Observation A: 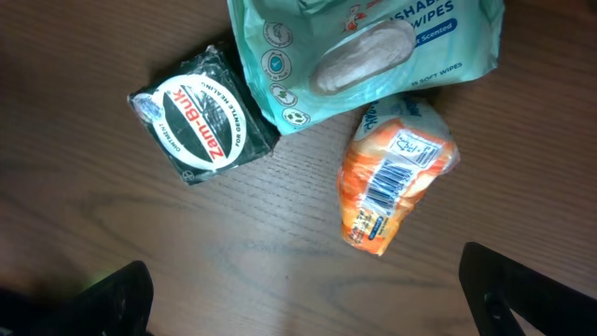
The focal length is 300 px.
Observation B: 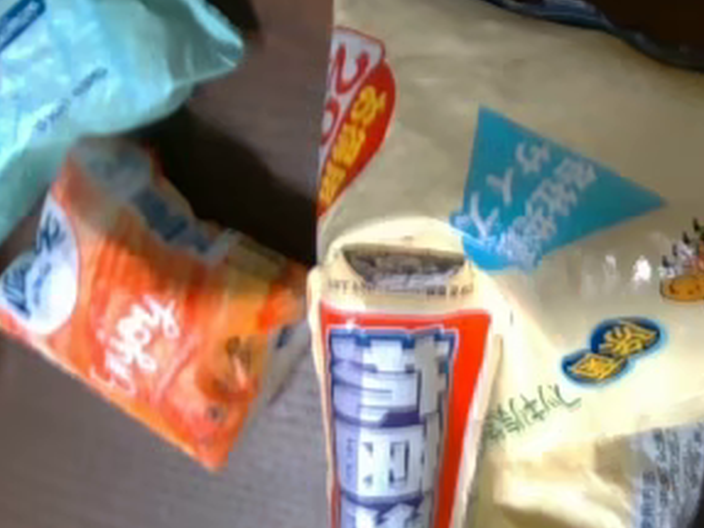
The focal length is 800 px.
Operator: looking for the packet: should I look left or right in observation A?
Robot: right
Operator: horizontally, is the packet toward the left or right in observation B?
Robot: left
